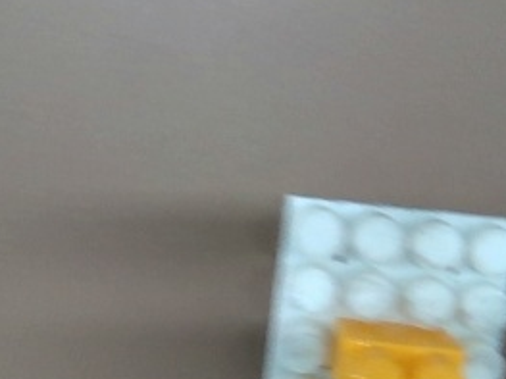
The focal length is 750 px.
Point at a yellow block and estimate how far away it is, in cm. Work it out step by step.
Pixel: (385, 362)
Endpoints: (331, 359), (461, 372)
Apparent size = √((461 - 331)² + (372 - 359)²) = 131 px
Physical size ≈ 6.4 cm
Depth = focal length · physical size / apparent size = 750 · 6.4 / 131 = 36.6 cm
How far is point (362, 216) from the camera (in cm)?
40.8
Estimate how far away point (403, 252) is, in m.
0.406
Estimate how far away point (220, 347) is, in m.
0.425
